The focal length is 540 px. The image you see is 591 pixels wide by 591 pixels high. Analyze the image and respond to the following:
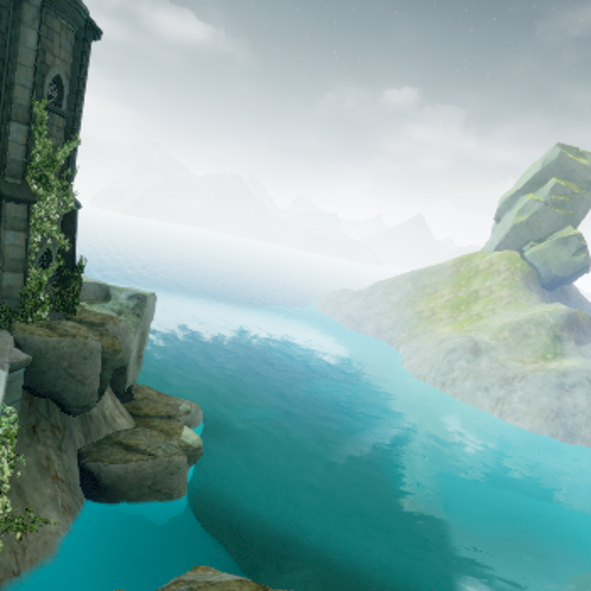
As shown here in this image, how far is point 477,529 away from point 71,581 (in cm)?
2373

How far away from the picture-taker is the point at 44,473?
49.1 feet

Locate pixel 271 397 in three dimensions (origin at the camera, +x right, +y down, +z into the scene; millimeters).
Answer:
(-2330, 9654, 48958)

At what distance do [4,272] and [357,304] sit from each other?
58.3 meters

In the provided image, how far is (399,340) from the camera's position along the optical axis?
58.9m

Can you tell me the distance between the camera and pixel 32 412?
50.6 ft

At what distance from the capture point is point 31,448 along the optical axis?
14.9 meters

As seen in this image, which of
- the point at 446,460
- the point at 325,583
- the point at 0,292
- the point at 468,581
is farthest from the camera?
the point at 446,460

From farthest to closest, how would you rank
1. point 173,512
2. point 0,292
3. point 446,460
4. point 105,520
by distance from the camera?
point 446,460, point 173,512, point 105,520, point 0,292

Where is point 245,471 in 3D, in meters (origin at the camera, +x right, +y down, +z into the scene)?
(-3.39, 12.06, 35.24)

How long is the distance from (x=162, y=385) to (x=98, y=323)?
111ft

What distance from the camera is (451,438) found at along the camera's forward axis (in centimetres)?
3812

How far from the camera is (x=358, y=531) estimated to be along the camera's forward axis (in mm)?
31881

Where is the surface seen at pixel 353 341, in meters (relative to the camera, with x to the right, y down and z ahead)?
(6.38, 5.58, 60.93)

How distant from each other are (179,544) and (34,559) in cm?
684

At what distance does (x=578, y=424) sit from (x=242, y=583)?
1244 inches

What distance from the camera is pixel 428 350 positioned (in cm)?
4889

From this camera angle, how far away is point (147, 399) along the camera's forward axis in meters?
23.2

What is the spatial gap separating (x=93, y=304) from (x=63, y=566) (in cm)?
1249

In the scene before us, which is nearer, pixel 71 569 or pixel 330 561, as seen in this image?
pixel 71 569

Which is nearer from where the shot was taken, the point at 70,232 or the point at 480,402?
the point at 70,232

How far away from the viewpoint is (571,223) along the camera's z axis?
67154 millimetres

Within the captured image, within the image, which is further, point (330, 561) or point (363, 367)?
point (363, 367)
